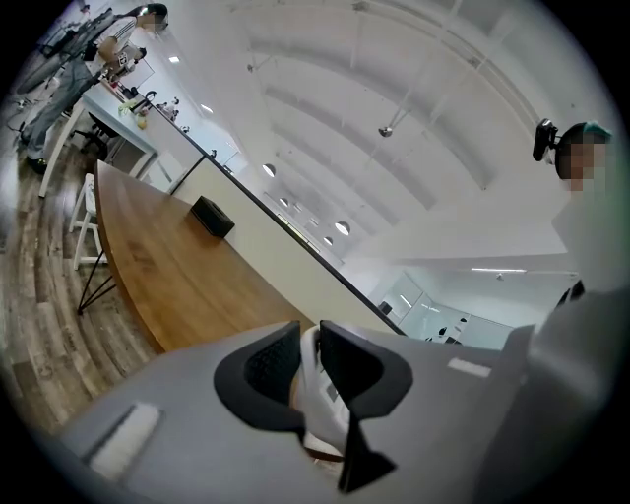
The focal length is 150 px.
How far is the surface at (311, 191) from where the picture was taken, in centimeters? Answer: 544.3 centimeters, roughly.
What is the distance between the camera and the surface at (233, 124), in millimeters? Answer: Somewhere near 3391 millimeters.
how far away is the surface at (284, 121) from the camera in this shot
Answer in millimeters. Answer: That's 3510 millimeters.
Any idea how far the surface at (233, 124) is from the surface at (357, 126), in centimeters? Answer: The distance is about 365.8 centimeters.
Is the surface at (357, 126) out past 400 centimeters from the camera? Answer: No
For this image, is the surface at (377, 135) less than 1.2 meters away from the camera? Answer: No
